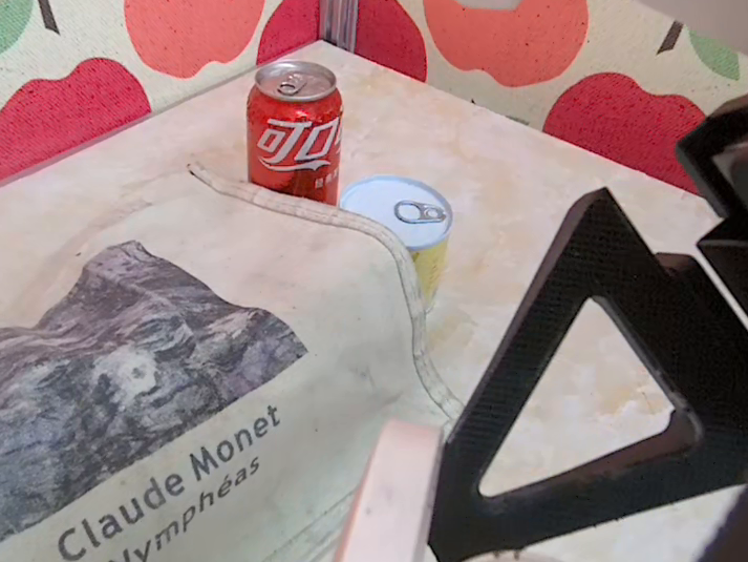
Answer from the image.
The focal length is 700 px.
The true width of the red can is 2.4 inches.
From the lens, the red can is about 17.8 inches away.
